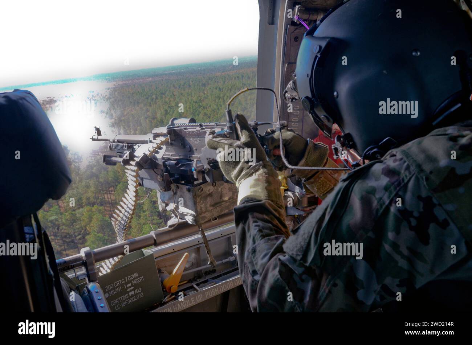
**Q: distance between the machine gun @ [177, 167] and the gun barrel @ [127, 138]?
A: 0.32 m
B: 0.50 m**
B

